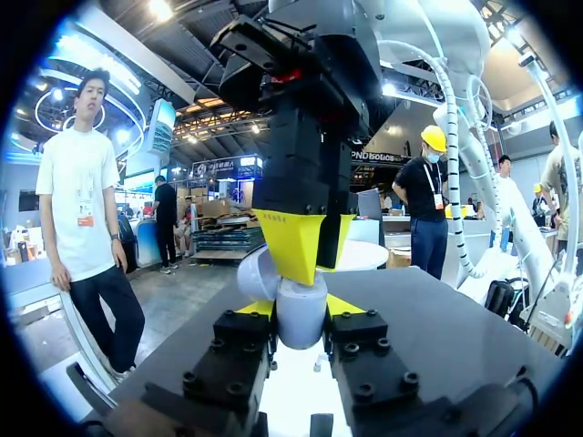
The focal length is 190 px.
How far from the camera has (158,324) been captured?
1080 mm

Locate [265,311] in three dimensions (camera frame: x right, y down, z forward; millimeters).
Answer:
(-18, 45, 89)

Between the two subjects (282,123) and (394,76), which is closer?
(282,123)

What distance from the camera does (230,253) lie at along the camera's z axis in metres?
2.73

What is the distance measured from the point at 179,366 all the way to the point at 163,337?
130.1 centimetres

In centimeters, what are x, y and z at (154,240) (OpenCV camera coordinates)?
(-219.0, 26.9, 226.5)

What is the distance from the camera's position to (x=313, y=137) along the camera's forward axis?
0.262 ft

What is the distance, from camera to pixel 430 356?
0.613 feet

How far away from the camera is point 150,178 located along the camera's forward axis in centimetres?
360.9

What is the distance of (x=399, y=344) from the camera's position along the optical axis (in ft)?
0.78

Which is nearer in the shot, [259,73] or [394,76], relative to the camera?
[259,73]

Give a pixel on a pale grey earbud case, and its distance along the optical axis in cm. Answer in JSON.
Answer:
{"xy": [301, 320], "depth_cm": 8.6}

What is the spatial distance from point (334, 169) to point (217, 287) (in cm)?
223.5

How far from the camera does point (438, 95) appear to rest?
2292 millimetres

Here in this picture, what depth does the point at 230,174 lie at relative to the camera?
5103mm

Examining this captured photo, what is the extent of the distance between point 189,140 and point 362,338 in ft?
21.26

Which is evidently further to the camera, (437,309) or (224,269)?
(224,269)

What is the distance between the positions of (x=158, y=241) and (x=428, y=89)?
17.259ft
